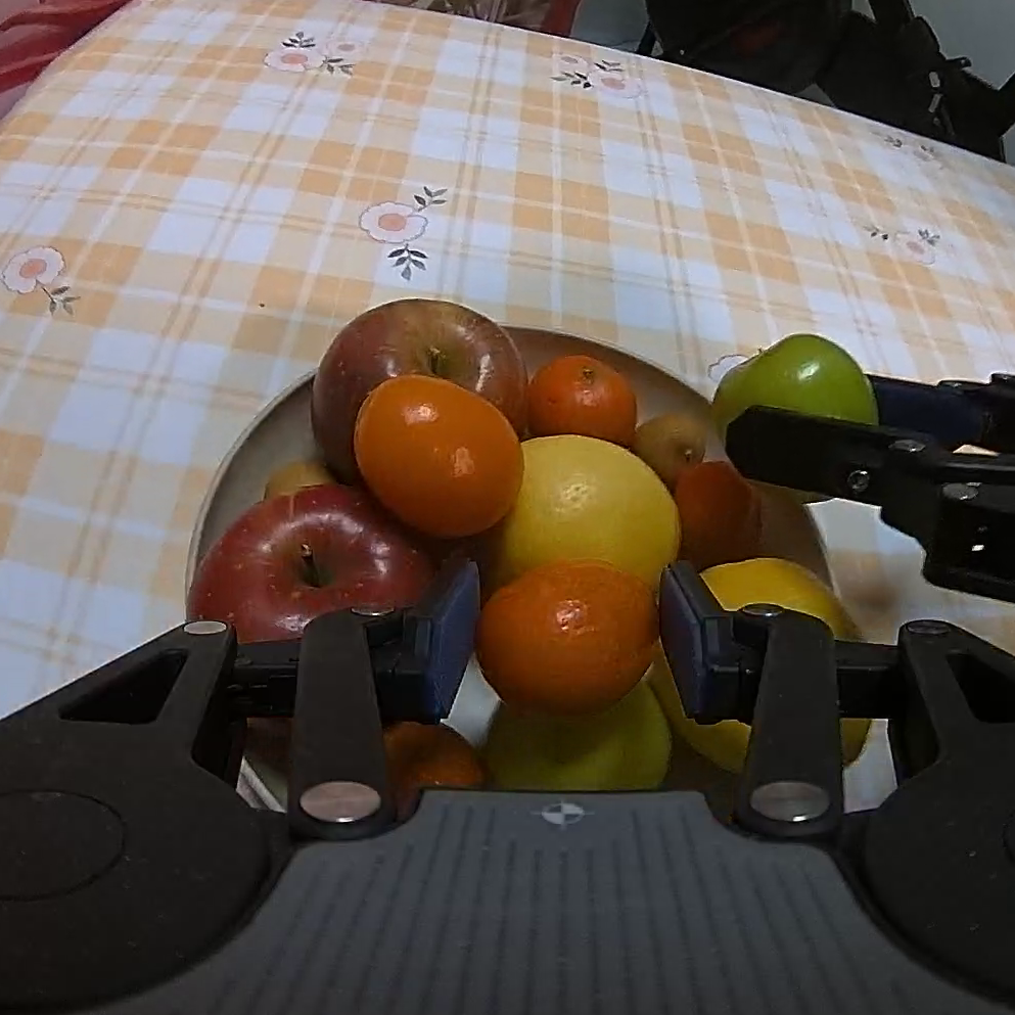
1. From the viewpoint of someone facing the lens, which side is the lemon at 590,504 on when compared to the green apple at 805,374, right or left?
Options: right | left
right
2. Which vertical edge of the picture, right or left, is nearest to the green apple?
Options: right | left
right
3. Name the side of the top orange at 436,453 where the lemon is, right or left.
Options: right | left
right
